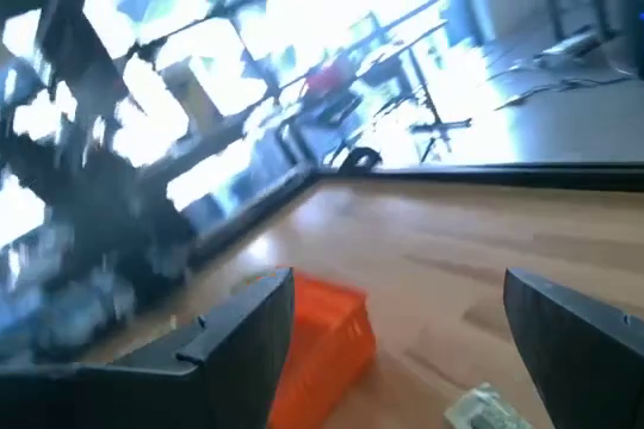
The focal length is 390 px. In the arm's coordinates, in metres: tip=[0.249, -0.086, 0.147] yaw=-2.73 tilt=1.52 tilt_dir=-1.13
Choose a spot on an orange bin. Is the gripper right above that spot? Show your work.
Orange bin: at (330, 355)
Where the gripper would land: below the picture
Gap right in the picture ≈ -0.103 m
Gap up in the picture ≈ 0.118 m
Picture right, in the arm's axes = (cos(yaw), sin(yaw)) = (cos(-2.73), sin(-2.73)) = (-0.916, -0.400)
Picture up, in the arm's axes = (-sin(yaw), cos(yaw)) = (0.400, -0.916)
Move = gap right × picture right + gap up × picture up = -0.103 × (-0.916, -0.400) + 0.118 × (0.400, -0.916) = (0.142, -0.067) m
Target = tip + move = (0.249, -0.086) + (0.142, -0.067) = (0.391, -0.153) m
Distance to move = √(0.142² + (-0.067)²) = 0.157 m
Lined up (within 0.02 m)? 0.157 ≥ 0.02, so no
